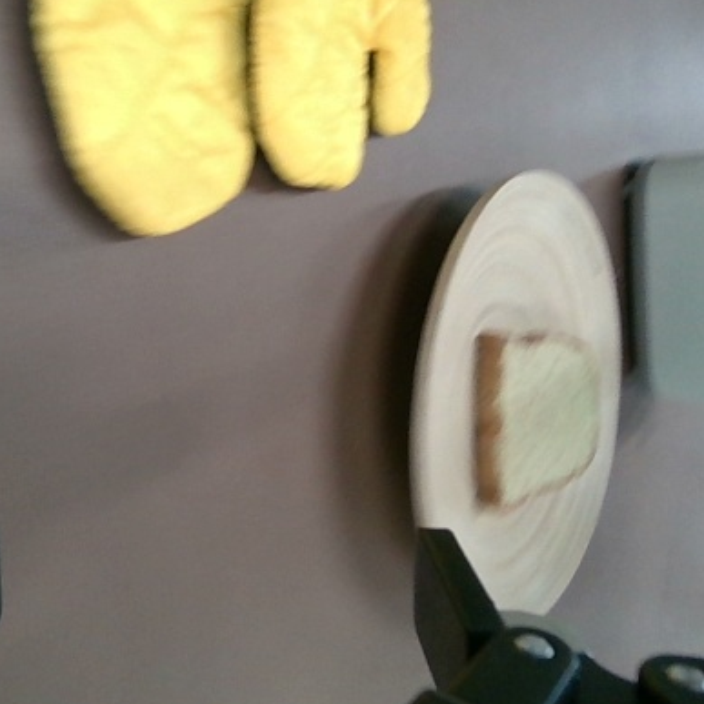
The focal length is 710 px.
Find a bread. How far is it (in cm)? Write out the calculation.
Position in the image: (539, 381)
Edge pixels: (537, 333), (537, 493)
Size in pixels = 493 - 333 = 160 px
Actual size ≈ 10.8 cm
Distance = focal length × actual size / size in pixels = 710 × 10.8 / 160 = 47.9 cm
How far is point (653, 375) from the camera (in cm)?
71.9
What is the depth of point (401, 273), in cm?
42.2
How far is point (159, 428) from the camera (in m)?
0.295
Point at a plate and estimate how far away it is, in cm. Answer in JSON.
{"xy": [526, 262], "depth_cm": 49.0}
